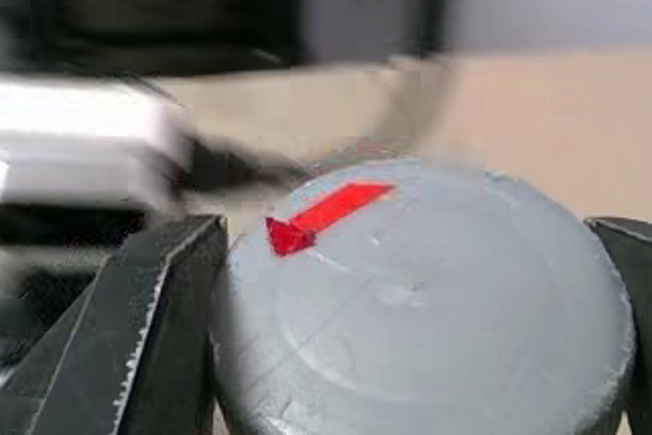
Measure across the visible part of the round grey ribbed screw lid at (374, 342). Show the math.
Physical size ≈ 4.4 cm
Endpoints: (218, 311), (624, 392)
Apparent size = √((624 - 218)² + (392 - 311)²) = 414 px
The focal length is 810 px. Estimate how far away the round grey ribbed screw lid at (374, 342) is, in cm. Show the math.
Distance from the camera = focal length × physical size / apparent size = 810 × 4.4 / 414 = 8.6 cm
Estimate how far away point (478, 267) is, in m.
0.090
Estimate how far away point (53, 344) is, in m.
0.069
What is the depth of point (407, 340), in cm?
8.2
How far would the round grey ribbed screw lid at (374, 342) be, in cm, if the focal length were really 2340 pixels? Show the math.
Distance from the camera = focal length × physical size / apparent size = 2340 × 4.4 / 414 = 24.9 cm
